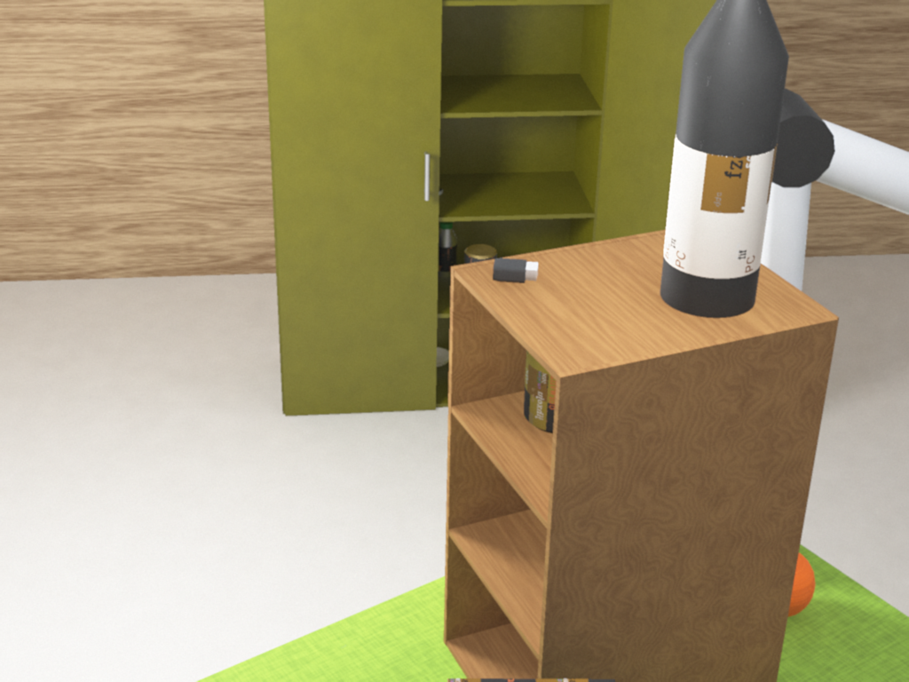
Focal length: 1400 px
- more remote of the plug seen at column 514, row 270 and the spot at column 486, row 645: the spot at column 486, row 645
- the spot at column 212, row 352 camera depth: 3.53 m
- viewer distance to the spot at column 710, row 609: 1.38 m
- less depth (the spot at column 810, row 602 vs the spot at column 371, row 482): the spot at column 810, row 602
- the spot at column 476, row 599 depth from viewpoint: 1.55 m
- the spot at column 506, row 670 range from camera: 1.52 m
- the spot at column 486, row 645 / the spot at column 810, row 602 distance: 0.39 m
